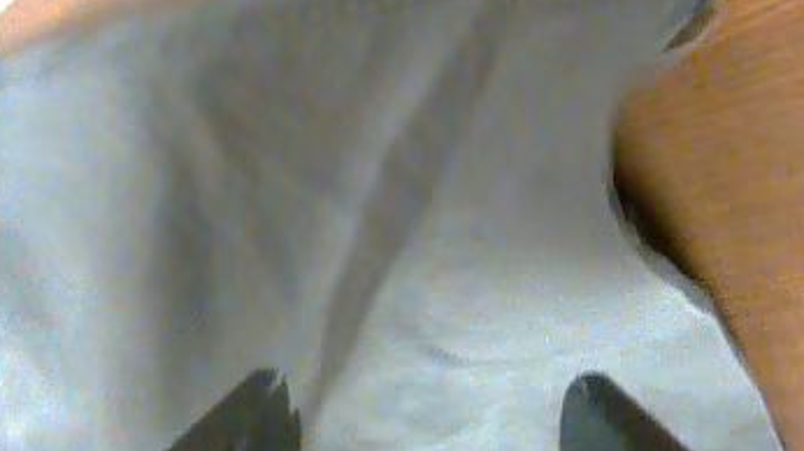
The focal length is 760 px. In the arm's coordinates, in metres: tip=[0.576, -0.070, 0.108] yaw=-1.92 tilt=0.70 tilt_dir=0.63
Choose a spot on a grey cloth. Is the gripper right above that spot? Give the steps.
Grey cloth: at (389, 184)
Spot straight below the gripper: (684, 253)
Gap right in the picture ≈ -0.091 m
Gap up in the picture ≈ 0.010 m
Picture right, in the arm's axes = (cos(yaw), sin(yaw)) = (cos(-1.92), sin(-1.92)) = (-0.342, -0.940)
Picture up, in the arm's axes = (-sin(yaw), cos(yaw)) = (0.940, -0.342)
Move = gap right × picture right + gap up × picture up = -0.091 × (-0.342, -0.940) + 0.010 × (0.940, -0.342) = (0.041, 0.082) m
Target = tip + move = (0.576, -0.070) + (0.041, 0.082) = (0.617, 0.012) m
Distance to move = √(0.041² + 0.082²) = 0.092 m
Lined up (within 0.02 m)? 0.092 ≥ 0.02, so no
